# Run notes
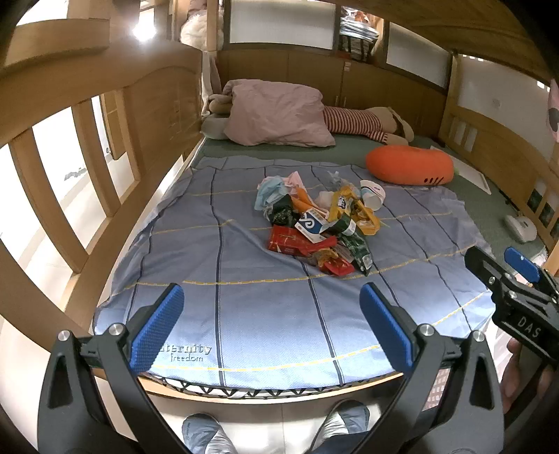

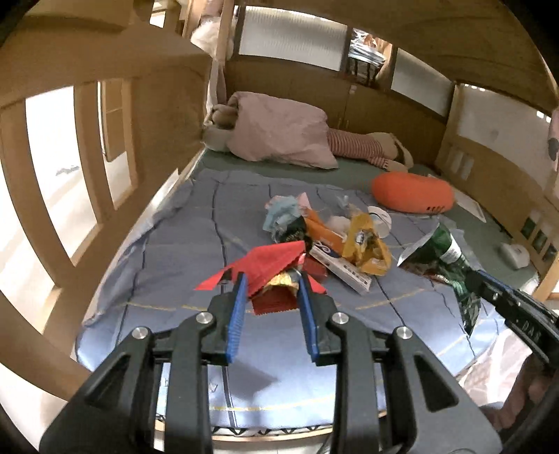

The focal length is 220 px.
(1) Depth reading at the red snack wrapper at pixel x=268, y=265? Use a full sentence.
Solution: In camera coordinates, the red snack wrapper at pixel x=268, y=265 has a depth of 11.7 cm.
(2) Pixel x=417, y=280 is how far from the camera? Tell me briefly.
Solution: Looking through the camera, pixel x=417, y=280 is about 41.3 cm away.
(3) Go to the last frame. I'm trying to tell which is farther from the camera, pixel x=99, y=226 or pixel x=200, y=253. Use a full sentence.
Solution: Of the pair pixel x=99, y=226 and pixel x=200, y=253, the one farther out is pixel x=200, y=253.
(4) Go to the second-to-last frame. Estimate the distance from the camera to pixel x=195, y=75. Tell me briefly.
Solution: The camera sees pixel x=195, y=75 at a depth of 74.3 cm.
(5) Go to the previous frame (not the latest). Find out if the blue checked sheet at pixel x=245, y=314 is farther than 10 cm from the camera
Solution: yes
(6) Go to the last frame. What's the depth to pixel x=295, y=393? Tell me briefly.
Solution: From the lens, pixel x=295, y=393 is about 21.9 cm away.
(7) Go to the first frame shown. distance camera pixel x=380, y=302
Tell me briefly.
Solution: The camera is separated from pixel x=380, y=302 by 8.7 cm.
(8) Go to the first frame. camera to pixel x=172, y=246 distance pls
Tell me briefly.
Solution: The camera's distance to pixel x=172, y=246 comes out to 41.9 cm.
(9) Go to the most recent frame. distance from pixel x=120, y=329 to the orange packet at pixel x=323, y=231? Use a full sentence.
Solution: The direct distance between pixel x=120, y=329 and the orange packet at pixel x=323, y=231 works out to 40.9 cm.
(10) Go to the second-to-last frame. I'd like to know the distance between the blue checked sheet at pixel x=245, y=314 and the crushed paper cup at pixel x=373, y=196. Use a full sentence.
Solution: The Euclidean distance from the blue checked sheet at pixel x=245, y=314 to the crushed paper cup at pixel x=373, y=196 measures 44.1 cm.
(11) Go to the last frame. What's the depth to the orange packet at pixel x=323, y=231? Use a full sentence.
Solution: The orange packet at pixel x=323, y=231 appears at a camera distance of 42.4 cm.
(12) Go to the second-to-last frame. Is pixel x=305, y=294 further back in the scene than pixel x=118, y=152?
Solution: no
